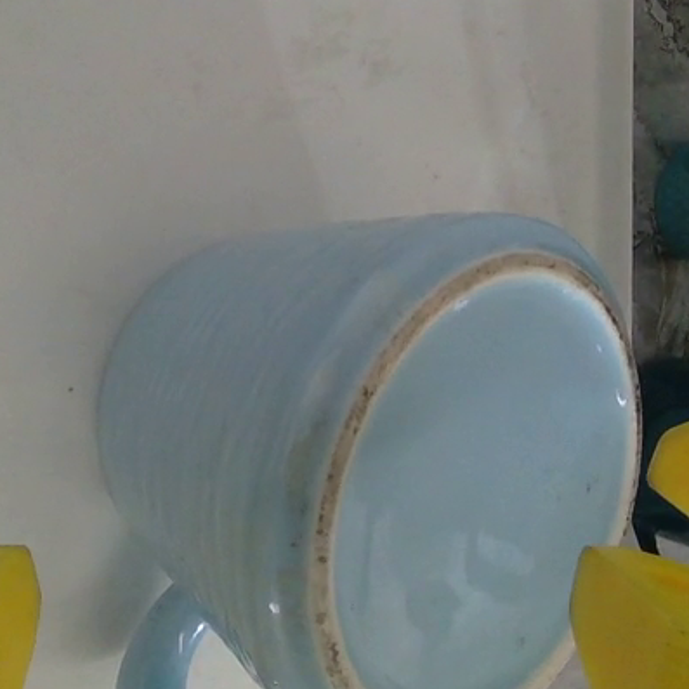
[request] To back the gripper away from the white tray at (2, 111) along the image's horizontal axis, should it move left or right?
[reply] Right.
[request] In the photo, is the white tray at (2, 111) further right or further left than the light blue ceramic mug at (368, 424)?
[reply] Left.
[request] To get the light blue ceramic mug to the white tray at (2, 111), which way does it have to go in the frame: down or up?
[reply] Up.
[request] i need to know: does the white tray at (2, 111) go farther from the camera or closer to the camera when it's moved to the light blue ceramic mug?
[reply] Closer.
